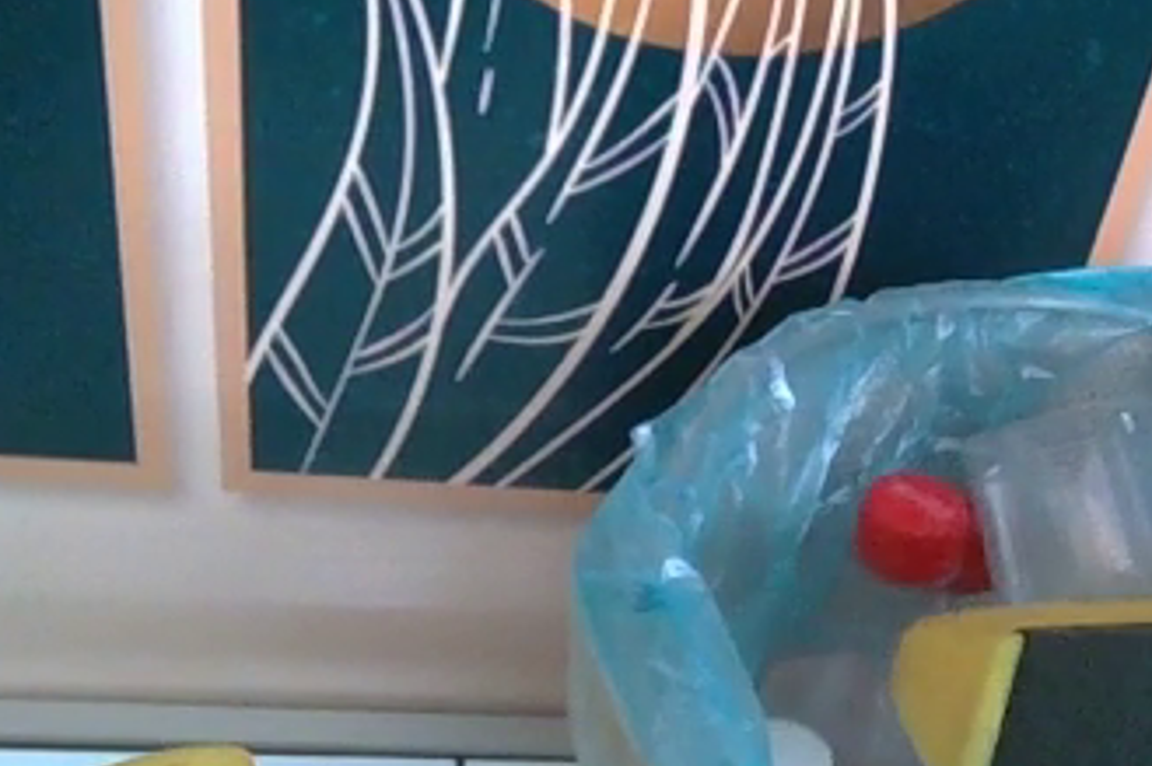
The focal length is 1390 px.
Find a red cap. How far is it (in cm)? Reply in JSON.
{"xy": [922, 529], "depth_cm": 37.9}
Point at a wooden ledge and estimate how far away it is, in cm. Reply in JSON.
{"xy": [89, 606], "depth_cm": 56.5}
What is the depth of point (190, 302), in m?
0.493
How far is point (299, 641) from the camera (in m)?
0.589
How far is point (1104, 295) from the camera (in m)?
0.410
